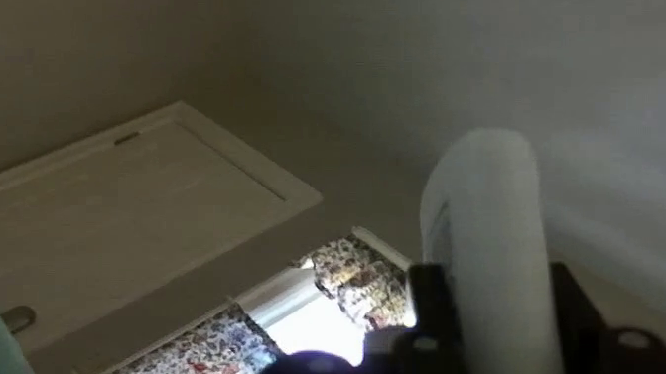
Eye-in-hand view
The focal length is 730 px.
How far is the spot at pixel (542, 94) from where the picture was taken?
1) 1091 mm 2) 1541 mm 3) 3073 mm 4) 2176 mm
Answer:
4) 2176 mm
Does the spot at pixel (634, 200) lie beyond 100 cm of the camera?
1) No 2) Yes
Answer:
2) Yes
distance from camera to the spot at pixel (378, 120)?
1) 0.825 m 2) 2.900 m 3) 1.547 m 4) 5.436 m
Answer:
2) 2.900 m
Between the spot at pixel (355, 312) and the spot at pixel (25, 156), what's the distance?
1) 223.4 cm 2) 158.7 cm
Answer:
2) 158.7 cm
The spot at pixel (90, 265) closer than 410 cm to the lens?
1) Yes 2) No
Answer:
1) Yes
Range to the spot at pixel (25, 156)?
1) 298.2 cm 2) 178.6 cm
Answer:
1) 298.2 cm
